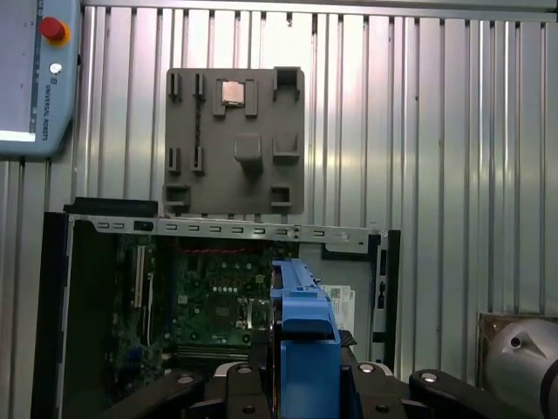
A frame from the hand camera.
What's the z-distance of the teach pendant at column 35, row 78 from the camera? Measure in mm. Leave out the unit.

492

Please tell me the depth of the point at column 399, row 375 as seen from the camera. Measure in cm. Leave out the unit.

52.0

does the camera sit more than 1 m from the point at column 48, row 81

No.

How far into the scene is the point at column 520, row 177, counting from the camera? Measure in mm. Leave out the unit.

534

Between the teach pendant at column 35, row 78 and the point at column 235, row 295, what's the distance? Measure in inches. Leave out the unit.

16.7

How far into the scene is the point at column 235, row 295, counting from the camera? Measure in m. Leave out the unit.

0.498

